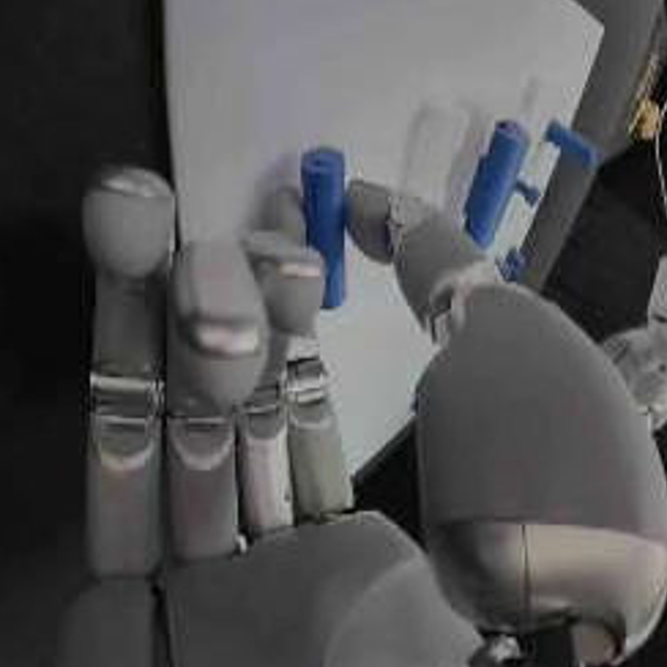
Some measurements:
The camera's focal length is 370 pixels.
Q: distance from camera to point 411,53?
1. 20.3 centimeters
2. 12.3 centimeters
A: 2
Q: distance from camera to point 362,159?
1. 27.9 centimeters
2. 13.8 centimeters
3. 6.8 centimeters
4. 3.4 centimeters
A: 2
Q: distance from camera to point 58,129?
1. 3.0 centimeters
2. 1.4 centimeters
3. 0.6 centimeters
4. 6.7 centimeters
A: 4
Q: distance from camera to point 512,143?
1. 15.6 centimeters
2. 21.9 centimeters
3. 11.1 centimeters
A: 1
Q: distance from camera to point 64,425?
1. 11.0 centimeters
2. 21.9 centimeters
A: 1
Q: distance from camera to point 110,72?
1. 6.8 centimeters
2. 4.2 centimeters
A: 1
